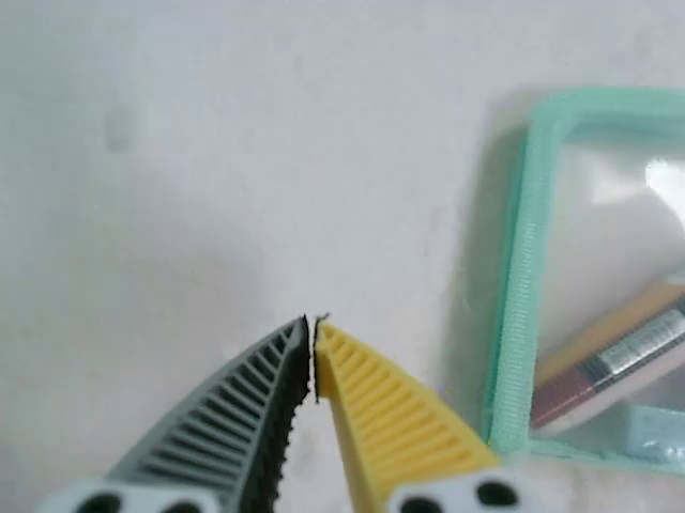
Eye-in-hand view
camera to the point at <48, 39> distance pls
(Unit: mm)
The camera is 191 mm from the point at <48, 39>.
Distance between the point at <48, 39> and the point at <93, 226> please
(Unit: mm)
That's roughly 80 mm.
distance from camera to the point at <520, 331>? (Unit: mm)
Maybe 170 mm.
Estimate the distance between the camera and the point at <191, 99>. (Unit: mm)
The point at <191, 99> sits about 186 mm away.
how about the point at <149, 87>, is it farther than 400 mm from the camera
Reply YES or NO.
NO
